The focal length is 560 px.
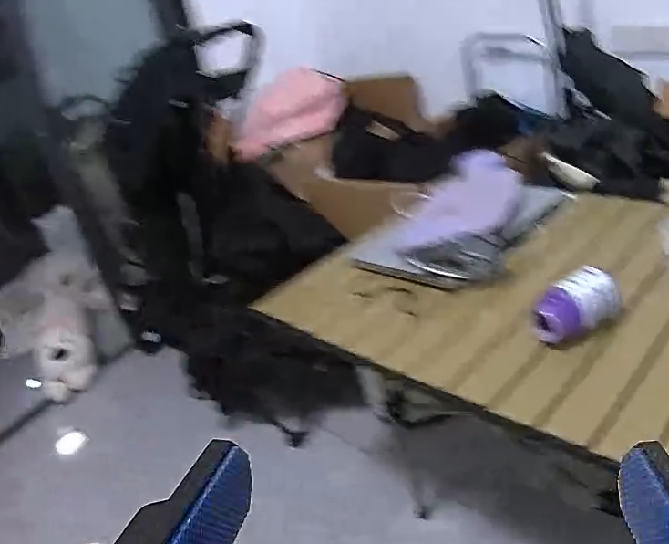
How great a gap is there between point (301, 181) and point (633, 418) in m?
1.195

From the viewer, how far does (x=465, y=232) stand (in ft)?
2.557

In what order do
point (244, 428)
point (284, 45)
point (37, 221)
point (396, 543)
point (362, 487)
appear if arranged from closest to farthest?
point (396, 543) < point (362, 487) < point (244, 428) < point (284, 45) < point (37, 221)

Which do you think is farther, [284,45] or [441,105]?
[284,45]

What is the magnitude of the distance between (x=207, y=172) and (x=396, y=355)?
36.27 inches

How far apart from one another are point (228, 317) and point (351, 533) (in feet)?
1.782

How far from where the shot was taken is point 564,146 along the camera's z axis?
103.8 centimetres

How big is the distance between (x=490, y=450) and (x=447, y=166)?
640 millimetres

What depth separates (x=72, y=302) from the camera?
2.246m

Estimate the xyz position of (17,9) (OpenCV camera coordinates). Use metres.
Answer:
(-1.095, -0.859, 1.513)

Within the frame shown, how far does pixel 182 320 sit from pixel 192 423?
32.7 centimetres

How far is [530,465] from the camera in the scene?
40.50 inches

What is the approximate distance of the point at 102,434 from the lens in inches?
62.60

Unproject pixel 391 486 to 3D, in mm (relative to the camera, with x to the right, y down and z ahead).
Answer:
(108, 443, 1099)

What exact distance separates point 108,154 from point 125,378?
93.2 cm

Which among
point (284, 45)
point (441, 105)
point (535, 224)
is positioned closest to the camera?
point (535, 224)

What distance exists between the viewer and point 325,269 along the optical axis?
0.948m

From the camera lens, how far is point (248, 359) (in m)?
1.222

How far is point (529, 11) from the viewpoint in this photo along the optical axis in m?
1.372

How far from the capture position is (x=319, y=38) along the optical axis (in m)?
2.041

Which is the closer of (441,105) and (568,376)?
(568,376)

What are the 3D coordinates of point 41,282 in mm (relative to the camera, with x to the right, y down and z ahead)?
(-1655, 43, 2847)

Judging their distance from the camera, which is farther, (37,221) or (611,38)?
(37,221)
